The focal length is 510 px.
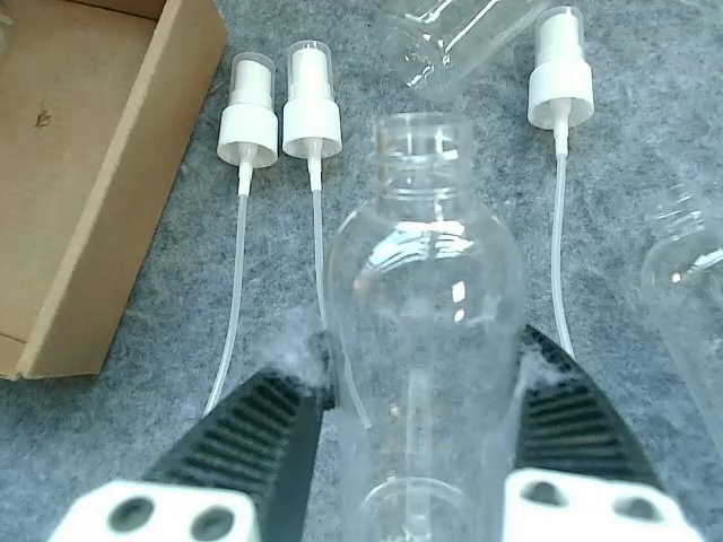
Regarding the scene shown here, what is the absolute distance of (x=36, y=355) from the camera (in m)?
0.16

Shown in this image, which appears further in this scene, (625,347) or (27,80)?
(27,80)

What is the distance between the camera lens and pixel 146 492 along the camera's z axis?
7.7 cm

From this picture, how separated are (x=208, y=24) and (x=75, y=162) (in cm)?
8.1

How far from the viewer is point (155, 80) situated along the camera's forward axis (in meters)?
0.17

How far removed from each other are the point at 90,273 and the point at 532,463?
0.15 meters

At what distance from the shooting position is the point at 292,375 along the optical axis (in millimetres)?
113

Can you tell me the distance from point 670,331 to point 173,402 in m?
0.18

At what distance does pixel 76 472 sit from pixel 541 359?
17.8cm

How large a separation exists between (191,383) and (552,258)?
145 millimetres

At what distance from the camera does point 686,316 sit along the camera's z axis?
18.3 cm

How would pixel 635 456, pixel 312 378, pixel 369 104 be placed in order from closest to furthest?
pixel 635 456, pixel 312 378, pixel 369 104

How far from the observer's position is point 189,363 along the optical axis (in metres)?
0.20

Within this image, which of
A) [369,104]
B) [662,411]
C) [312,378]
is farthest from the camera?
[369,104]

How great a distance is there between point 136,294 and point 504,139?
15.8 centimetres

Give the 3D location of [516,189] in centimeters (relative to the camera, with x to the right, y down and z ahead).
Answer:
(6.0, -3.1, 19.7)

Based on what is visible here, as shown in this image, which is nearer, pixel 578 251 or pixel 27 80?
pixel 578 251

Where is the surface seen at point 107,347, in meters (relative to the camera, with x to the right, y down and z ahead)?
(-0.097, 0.030, 0.197)

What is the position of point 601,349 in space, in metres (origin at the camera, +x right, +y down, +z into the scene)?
(0.086, 0.029, 0.184)

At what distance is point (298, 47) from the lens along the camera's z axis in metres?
0.22

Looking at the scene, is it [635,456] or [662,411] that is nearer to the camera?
[635,456]

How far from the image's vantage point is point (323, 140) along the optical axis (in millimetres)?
192

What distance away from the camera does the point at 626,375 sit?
7.15 inches
